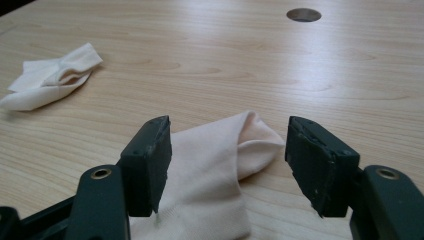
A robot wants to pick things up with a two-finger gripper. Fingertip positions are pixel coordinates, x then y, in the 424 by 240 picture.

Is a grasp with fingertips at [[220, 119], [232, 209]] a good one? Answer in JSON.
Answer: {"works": true}

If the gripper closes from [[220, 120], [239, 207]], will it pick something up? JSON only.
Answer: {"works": true}

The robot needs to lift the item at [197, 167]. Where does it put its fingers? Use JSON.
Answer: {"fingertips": [[210, 119], [247, 205]]}

